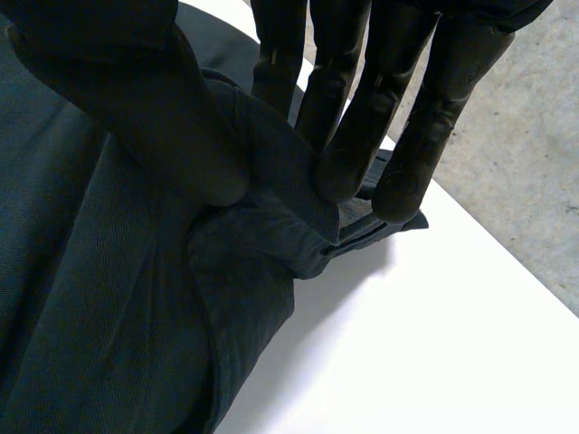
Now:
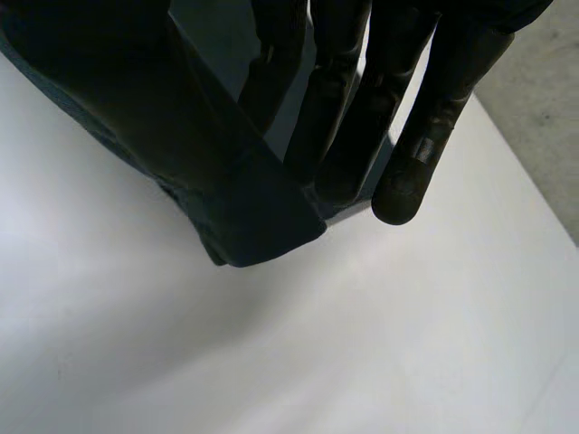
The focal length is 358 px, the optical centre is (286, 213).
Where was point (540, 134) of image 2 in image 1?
[452, 152]
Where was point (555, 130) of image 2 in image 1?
[466, 146]
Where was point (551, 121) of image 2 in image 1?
[459, 137]
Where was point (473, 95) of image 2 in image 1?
hidden
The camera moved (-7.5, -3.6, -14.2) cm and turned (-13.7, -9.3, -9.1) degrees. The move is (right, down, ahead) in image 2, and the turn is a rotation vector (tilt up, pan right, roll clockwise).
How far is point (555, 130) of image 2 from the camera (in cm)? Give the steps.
Same point in image 1: (466, 146)
Lens distortion: small
Corrected for the turn = (466, 146) rotated by (13.7, 9.3, 9.1) degrees = (581, 80)
Disparity in y = 80 - 130 = -50 px
Pixels from centre = 80 - 213 = -133 px
Depth = (focal length * move down - pixels from centre * move ahead) / disparity = (358 * (-3.6) - (-133) * (-14.2)) / (-50) = (-1288.8 - 1888.6) / (-50) = -3177.4 / (-50) = 63.5 cm
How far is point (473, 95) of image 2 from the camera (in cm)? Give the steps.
Same point in image 1: hidden, so can't triangulate
Depth by eye: about 72.5 cm
